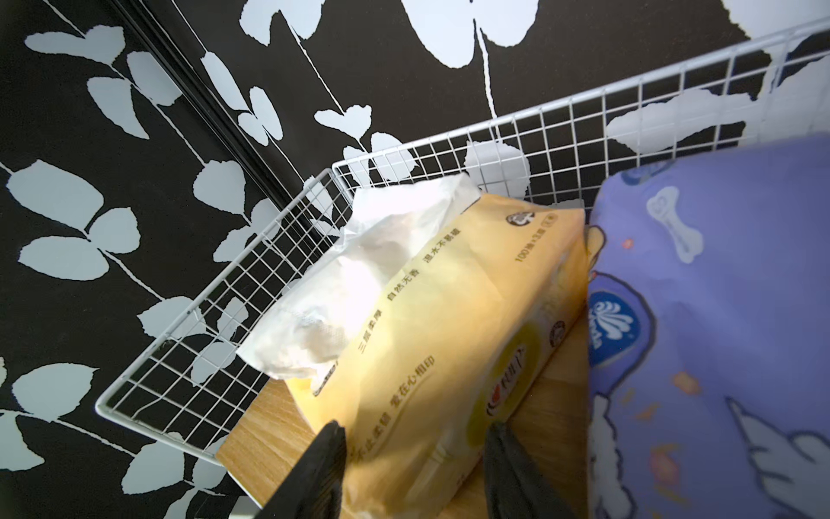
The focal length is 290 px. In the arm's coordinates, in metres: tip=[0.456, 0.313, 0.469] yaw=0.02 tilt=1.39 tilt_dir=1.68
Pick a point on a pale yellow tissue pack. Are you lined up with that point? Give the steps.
Pale yellow tissue pack: pixel (439, 324)
Spot straight below the gripper: (412, 432)
Error right in the picture ≈ 0.017 m
Error up in the picture ≈ 0.025 m
Picture right, in the arm's axes = (cos(yaw), sin(yaw)) = (cos(0.02), sin(0.02)) = (1.000, 0.020)
Picture up, in the arm's axes = (-sin(yaw), cos(yaw)) = (-0.020, 1.000)
Move = error right × picture right + error up × picture up = 0.017 × (1.000, 0.020) + 0.025 × (-0.020, 1.000) = (0.017, 0.025) m
New position = tip + move = (0.456, 0.313) + (0.017, 0.025) = (0.473, 0.338) m
Distance to move = √(0.017² + 0.025²) = 0.030 m
Lined up (within 0.02 m)? 0.030 ≥ 0.02, so no
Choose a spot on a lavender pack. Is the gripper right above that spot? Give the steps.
Lavender pack: pixel (719, 315)
Spot straight below the gripper: (412, 432)
Error right in the picture ≈ 0.087 m
Error up in the picture ≈ 0.006 m
Picture right, in the arm's axes = (cos(yaw), sin(yaw)) = (cos(0.02), sin(0.02)) = (1.000, 0.020)
Picture up, in the arm's axes = (-sin(yaw), cos(yaw)) = (-0.020, 1.000)
Move = error right × picture right + error up × picture up = 0.087 × (1.000, 0.020) + 0.006 × (-0.020, 1.000) = (0.087, 0.008) m
New position = tip + move = (0.456, 0.313) + (0.087, 0.008) = (0.543, 0.321) m
Distance to move = √(0.087² + 0.008²) = 0.087 m
Lined up (within 0.02 m)? 0.087 ≥ 0.02, so no
